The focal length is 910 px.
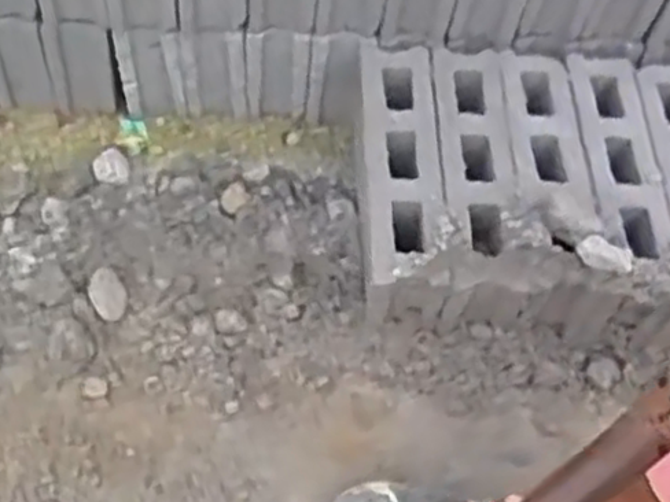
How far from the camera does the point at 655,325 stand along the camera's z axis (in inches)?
50.00

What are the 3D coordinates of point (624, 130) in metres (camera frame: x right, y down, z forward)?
(0.413, -0.172, 1.312)

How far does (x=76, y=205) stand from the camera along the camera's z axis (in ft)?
4.505

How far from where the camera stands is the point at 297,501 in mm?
1217

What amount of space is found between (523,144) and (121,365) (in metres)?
0.640

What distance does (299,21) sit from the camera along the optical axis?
1340 mm

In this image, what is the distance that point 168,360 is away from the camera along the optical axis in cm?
123.8

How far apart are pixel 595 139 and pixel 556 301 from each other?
26.6 cm

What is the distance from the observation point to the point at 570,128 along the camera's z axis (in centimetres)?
130.8

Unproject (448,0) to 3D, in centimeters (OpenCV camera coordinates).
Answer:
(16.2, -35.9, 130.6)

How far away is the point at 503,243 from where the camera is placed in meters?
1.171

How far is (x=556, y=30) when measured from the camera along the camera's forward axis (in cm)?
138.0

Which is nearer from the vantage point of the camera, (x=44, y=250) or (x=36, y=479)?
(x=36, y=479)

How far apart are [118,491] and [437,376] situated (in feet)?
1.499

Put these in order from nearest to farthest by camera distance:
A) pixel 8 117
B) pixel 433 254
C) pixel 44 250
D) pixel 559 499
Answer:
pixel 559 499, pixel 433 254, pixel 44 250, pixel 8 117

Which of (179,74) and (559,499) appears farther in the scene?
(179,74)

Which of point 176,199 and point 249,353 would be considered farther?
point 176,199

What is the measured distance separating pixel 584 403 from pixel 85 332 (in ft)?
2.295

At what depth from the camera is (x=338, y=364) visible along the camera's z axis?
49.93 inches

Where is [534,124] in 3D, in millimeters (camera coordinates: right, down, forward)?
(286, -182, 1310)

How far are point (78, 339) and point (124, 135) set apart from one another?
0.403m

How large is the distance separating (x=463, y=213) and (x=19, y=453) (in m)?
0.667

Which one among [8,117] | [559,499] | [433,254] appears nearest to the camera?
[559,499]
